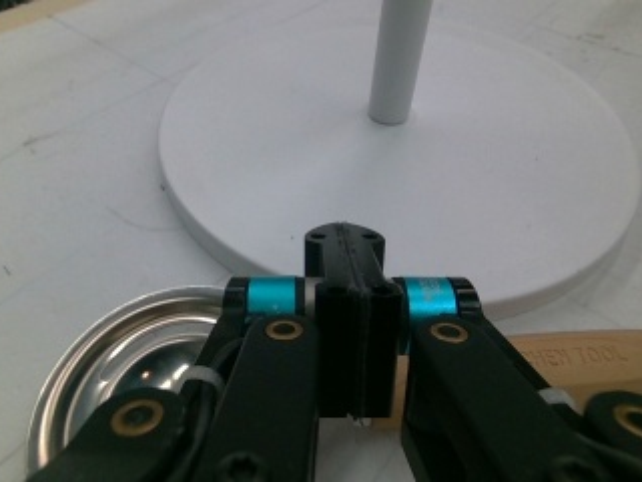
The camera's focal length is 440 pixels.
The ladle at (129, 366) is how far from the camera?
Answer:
The camera is 11.8 centimetres from the ladle at (129, 366).
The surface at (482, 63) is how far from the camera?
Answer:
The camera is 23.7 centimetres from the surface at (482, 63).
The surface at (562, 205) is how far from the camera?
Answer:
The camera is 16.7 centimetres from the surface at (562, 205).
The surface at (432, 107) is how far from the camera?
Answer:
The camera is 20.8 centimetres from the surface at (432, 107).
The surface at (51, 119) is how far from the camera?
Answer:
The camera is 21.3 centimetres from the surface at (51, 119).
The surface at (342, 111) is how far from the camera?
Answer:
The camera is 20.4 centimetres from the surface at (342, 111).
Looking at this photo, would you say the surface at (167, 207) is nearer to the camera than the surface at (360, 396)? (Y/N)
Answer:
N
